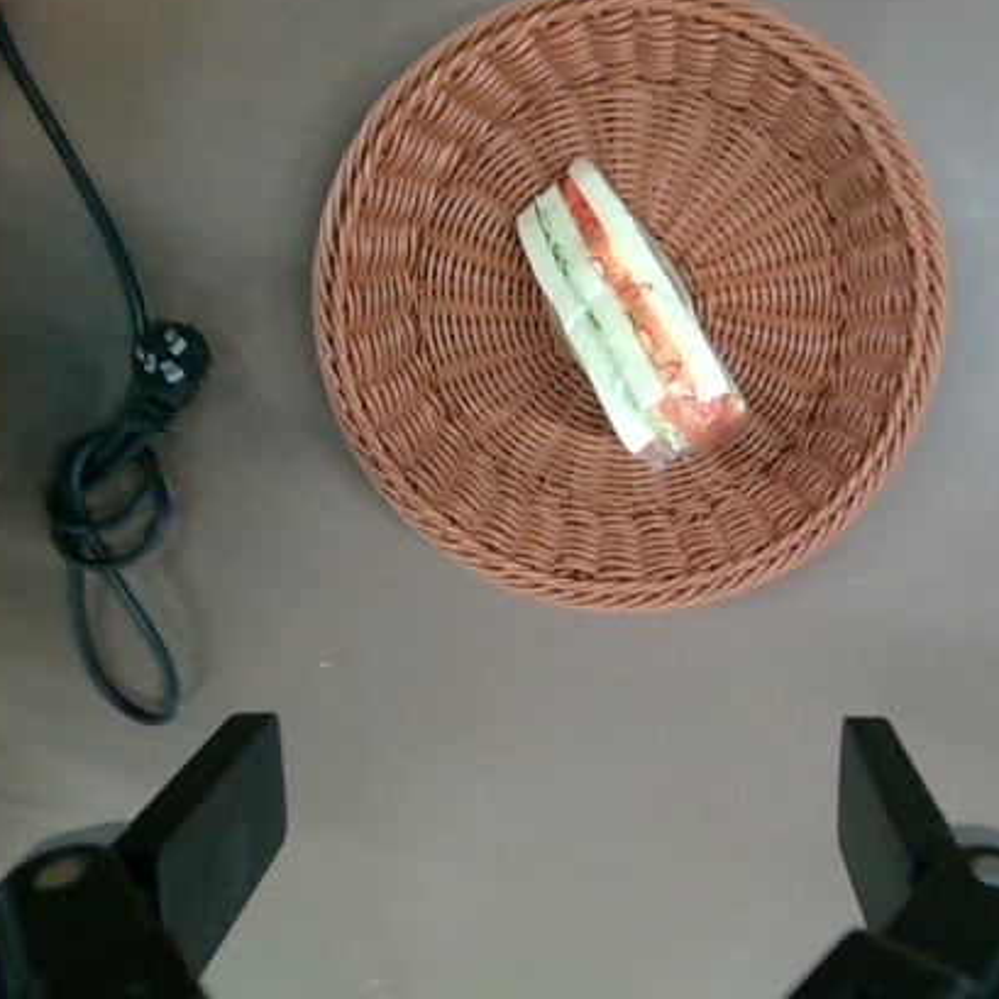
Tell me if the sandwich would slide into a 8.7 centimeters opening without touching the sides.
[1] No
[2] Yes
2

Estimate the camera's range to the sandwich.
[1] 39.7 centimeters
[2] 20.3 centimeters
1

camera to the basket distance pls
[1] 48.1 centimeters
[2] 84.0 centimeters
1

